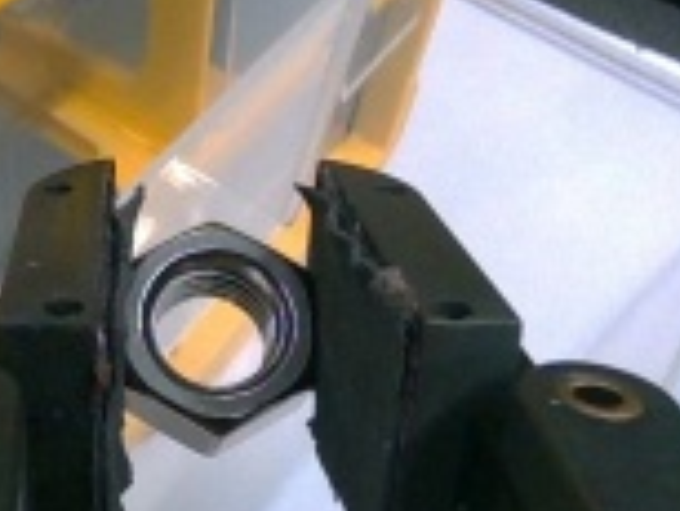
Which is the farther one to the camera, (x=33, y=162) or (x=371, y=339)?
(x=33, y=162)

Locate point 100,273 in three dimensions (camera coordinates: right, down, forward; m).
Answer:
(-0.021, 0.002, 0.084)

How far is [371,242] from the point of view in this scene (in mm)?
92

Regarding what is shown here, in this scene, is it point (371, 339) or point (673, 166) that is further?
point (673, 166)

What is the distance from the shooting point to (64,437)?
0.078 m

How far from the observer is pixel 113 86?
0.740 feet

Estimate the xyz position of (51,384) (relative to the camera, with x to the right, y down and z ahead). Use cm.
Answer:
(-2.3, 1.1, 7.6)

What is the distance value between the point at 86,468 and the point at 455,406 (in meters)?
0.031

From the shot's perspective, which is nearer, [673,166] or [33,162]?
[673,166]

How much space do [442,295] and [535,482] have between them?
0.017m

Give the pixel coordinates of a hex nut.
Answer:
(206, 331)

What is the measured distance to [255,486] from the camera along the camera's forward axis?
12.29 inches

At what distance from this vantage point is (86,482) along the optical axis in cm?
8.0

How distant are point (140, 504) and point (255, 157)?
0.553 ft

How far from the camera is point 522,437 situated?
7.6 cm

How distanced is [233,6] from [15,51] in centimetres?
7.5

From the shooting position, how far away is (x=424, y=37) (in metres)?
0.177

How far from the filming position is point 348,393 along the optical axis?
92 mm
